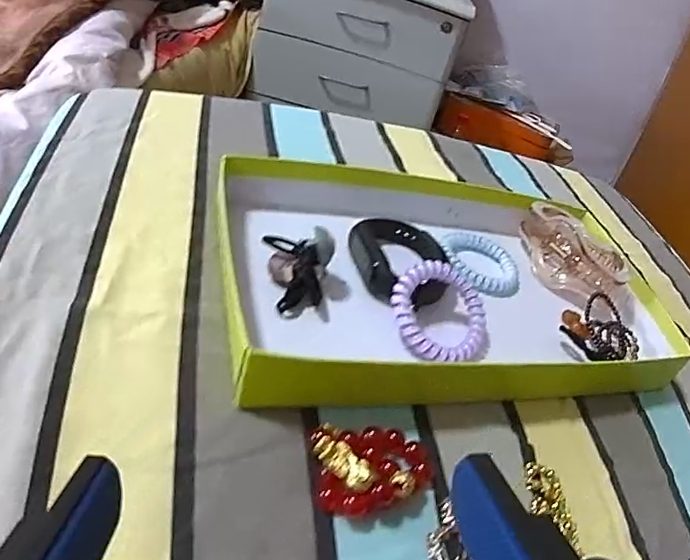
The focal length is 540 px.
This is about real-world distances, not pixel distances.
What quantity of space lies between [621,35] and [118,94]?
55.07 inches

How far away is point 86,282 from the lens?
23.8 cm

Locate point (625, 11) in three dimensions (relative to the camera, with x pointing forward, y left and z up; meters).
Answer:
(1.219, -0.797, 0.751)

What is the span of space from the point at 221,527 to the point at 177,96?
371mm

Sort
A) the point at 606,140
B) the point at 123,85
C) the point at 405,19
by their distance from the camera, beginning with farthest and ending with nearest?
the point at 606,140, the point at 405,19, the point at 123,85

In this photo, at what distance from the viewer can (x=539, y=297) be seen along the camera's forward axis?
0.337 meters

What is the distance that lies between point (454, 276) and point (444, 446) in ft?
0.297

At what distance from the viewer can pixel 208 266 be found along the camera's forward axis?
10.70 inches

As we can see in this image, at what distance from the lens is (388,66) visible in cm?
100.4

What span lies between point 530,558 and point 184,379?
0.552ft

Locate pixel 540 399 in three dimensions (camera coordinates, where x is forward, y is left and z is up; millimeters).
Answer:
(267, -104, -61)

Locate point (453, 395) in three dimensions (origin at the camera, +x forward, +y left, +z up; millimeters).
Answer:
(241, -50, -53)

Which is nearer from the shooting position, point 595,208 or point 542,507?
point 542,507

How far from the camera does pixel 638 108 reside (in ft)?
4.461

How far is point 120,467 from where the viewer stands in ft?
0.573

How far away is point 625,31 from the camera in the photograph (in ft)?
4.104

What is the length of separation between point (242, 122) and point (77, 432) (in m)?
0.304

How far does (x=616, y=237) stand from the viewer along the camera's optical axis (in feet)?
1.543

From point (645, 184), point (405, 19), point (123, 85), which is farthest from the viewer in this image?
point (645, 184)

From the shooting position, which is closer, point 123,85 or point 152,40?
point 123,85

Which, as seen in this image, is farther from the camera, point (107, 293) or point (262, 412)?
point (107, 293)

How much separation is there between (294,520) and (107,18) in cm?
73.3

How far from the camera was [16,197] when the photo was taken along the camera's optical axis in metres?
0.272
